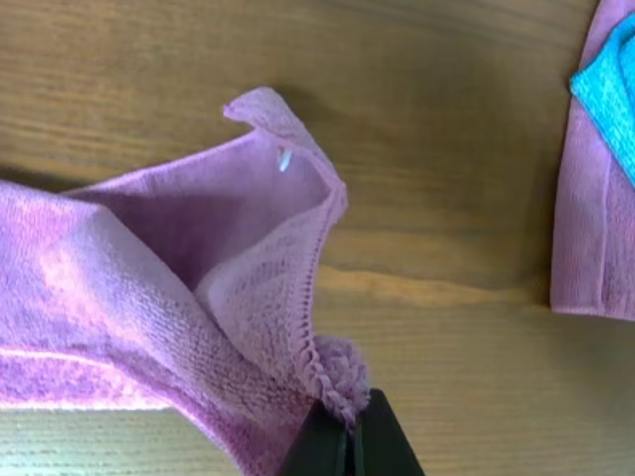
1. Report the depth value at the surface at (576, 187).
0.345 m
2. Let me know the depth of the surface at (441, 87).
0.351 m
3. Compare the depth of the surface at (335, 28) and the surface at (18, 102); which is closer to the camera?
The surface at (18, 102)
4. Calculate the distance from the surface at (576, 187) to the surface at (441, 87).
0.115 m
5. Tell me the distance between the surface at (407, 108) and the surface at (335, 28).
0.071 m
